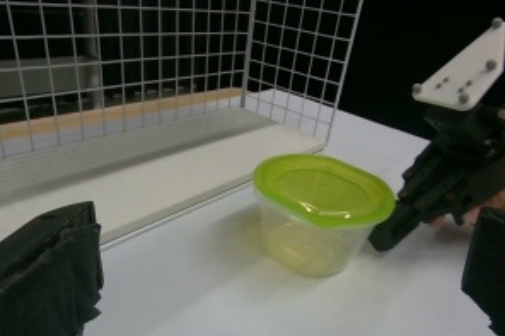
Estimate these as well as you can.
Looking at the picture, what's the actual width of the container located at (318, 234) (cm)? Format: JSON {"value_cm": 8.9}
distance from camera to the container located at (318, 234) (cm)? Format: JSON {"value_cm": 25.6}
